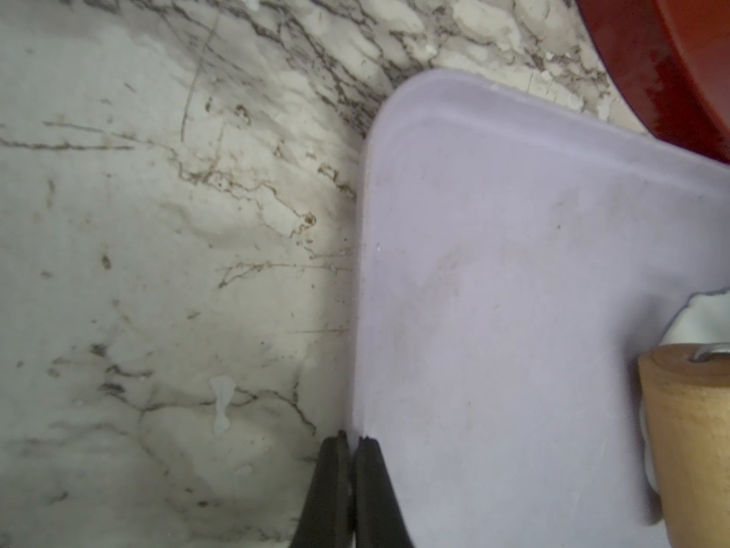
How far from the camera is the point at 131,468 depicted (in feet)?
0.253

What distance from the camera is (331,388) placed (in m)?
0.099

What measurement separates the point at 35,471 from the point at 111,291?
44mm

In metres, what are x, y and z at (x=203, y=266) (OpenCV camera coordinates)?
(-0.046, -0.002, 0.085)

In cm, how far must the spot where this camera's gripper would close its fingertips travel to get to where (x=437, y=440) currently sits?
3.5

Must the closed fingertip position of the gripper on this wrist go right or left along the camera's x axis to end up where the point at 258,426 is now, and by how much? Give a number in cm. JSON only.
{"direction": "left", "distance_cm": 2.6}

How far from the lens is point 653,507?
0.514 ft

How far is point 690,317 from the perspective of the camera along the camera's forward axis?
166 millimetres

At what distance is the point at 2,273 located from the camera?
0.067 metres

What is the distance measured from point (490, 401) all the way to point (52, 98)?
158mm

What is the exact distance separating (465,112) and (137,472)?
148 mm

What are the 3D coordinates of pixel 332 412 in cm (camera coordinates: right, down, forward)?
(-1.1, 4.2, 9.9)

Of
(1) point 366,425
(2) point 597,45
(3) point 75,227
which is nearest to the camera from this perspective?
(3) point 75,227

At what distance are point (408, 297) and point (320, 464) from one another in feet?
0.179

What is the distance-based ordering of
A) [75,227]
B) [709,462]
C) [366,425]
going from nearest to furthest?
[75,227], [366,425], [709,462]

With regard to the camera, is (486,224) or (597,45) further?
(597,45)

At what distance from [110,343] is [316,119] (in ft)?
0.274

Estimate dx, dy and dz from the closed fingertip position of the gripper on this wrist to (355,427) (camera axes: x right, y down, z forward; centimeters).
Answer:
(0.3, -0.9, -0.4)

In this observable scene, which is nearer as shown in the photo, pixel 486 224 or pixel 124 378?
pixel 124 378

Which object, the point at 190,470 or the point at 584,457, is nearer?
the point at 190,470

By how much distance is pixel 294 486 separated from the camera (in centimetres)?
9.5

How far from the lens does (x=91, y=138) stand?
0.074m

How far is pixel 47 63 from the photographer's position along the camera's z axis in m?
0.071

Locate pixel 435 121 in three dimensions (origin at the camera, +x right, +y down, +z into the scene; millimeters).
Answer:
(25, -51, 112)

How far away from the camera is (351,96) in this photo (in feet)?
0.335

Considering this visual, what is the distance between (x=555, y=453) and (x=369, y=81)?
154mm

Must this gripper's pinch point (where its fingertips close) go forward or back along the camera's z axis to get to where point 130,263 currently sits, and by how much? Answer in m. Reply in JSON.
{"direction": "back", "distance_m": 0.017}
